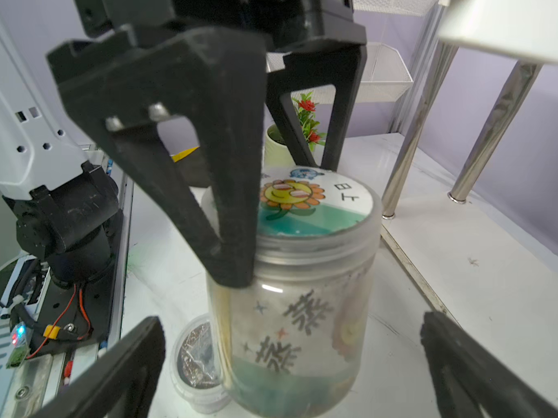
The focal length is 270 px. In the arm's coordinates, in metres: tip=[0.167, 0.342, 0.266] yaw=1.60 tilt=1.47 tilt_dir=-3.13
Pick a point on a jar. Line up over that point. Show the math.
Jar: pixel (289, 324)
Going straight down, the gripper lands at: (287, 354)
Offset right in the picture ≈ 0.000 m
Offset up in the picture ≈ 0.005 m
Picture right, in the arm's axes = (cos(yaw), sin(yaw)) = (cos(1.60), sin(1.60)) = (-0.029, 1.000)
Picture up, in the arm's axes = (-sin(yaw), cos(yaw)) = (-1.000, -0.029)
Move = offset right × picture right + offset up × picture up = 0.000 × (-0.029, 1.000) + 0.005 × (-1.000, -0.029) = (-0.005, 0.000) m
New position = tip + move = (0.167, 0.342) + (-0.005, 0.000) = (0.162, 0.342) m
Distance to move = √((-0.005)² + 0.000²) = 0.005 m
Lined up to begin with (within 0.02 m)? 0.005 < 0.02, so yes
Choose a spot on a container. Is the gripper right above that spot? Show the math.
Container: pixel (191, 365)
Going straight down, the gripper lands at: (287, 354)
Offset right in the picture ≈ -0.068 m
Offset up in the picture ≈ 0.068 m, ignoring height (the point only appears below the landing spot because of the viewpoint)
Picture right, in the arm's axes = (cos(yaw), sin(yaw)) = (cos(1.60), sin(1.60)) = (-0.029, 1.000)
Picture up, in the arm's axes = (-sin(yaw), cos(yaw)) = (-1.000, -0.029)
Move = offset right × picture right + offset up × picture up = -0.068 × (-0.029, 1.000) + 0.068 × (-1.000, -0.029) = (-0.066, -0.070) m
New position = tip + move = (0.167, 0.342) + (-0.066, -0.070) = (0.101, 0.272) m
Distance to move = √((-0.066)² + (-0.070)²) = 0.096 m
Lined up (within 0.02 m)? 0.096 ≥ 0.02, so no
